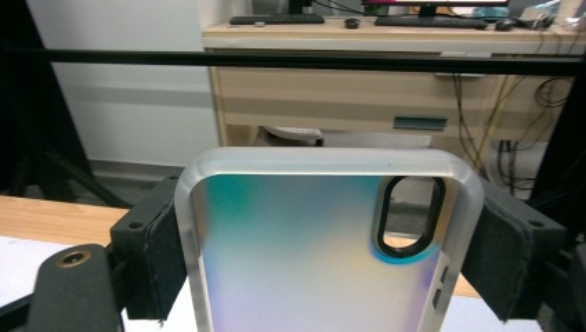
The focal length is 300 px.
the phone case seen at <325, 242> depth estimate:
3.0 in.
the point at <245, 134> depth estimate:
70.7 in.
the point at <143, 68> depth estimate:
53.3 in.
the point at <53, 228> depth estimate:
17.2 in.
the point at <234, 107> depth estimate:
55.7 in.
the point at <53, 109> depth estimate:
48.9 in.
